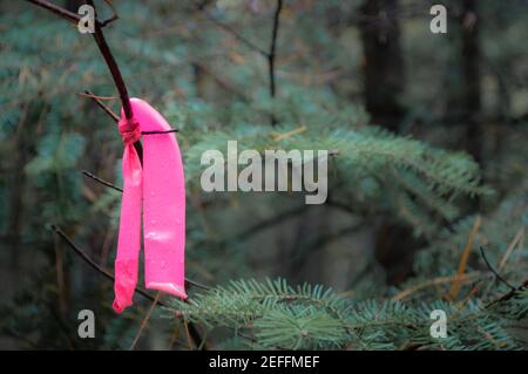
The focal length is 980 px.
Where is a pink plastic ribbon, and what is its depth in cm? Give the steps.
Location: (155, 209)
Opposite edges: (150, 108), (150, 289)
Span in pixels = 289 - 108 = 181 px
True span ≈ 13.5 cm
Depth = focal length · true span / span in pixels = 980 · 13.5 / 181 = 73.1 cm
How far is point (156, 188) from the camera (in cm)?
73.3
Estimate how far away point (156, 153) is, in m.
0.738
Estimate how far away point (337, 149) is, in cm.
85.3
